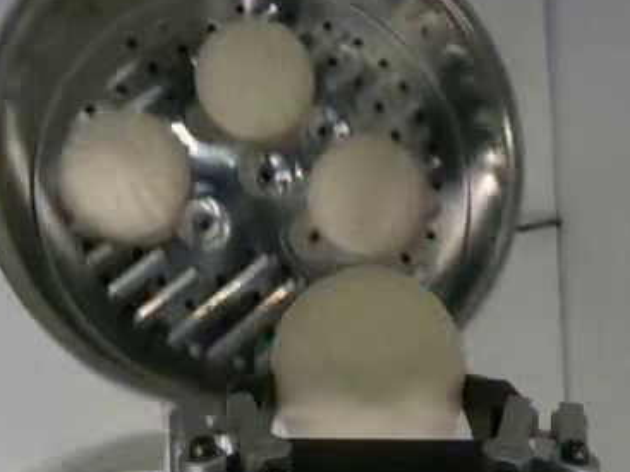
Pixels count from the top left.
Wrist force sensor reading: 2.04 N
[request] Is point (519,248) at less than 9 in from the camera? (yes/no)
[reply] No.
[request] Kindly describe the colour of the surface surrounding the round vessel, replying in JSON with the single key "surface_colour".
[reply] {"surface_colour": "light grey or white"}
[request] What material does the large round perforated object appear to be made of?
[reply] Shiny metal, possibly stainless steel
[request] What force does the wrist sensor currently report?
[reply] The wrist sensor reports a force of 2.04 N.
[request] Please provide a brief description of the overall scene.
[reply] A robotic gripper at the bottom of the view is positioned around a pale, rounded object. Beyond it are three similar pale, round items resting in a shiny circular vessel with holes and slots in its base. The surroundings are light in colour.
